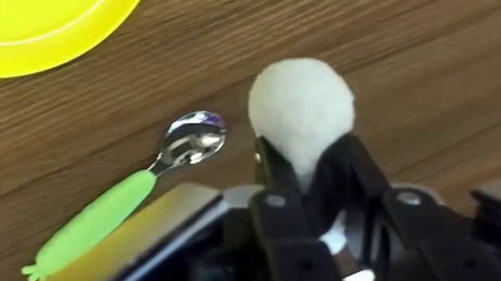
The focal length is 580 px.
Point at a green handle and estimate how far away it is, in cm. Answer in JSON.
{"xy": [102, 216], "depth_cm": 34.9}
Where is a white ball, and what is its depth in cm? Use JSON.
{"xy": [301, 112], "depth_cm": 16.0}
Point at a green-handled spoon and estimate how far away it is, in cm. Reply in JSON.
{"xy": [196, 134], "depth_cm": 34.2}
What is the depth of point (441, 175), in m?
0.395
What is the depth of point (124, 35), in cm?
33.0
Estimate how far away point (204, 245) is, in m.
0.113
